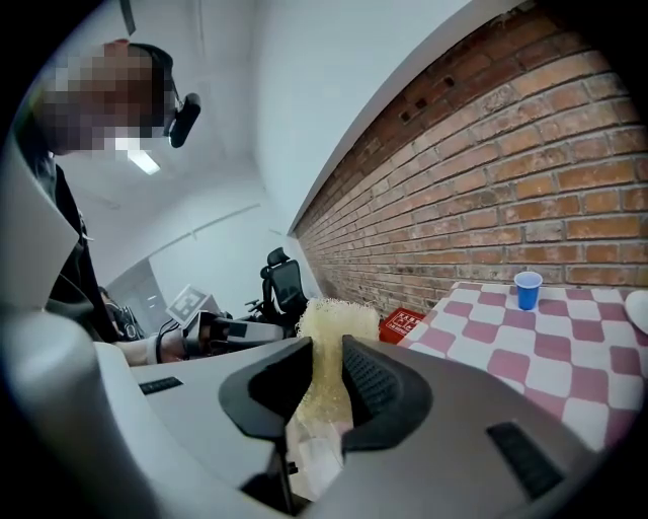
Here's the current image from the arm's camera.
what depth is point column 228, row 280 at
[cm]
231.4 cm
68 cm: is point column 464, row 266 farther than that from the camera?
no
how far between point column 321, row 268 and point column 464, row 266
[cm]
169.5 cm
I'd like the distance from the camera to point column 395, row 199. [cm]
62.0 cm
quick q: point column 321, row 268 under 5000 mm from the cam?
yes
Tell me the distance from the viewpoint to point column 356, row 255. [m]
1.116 m
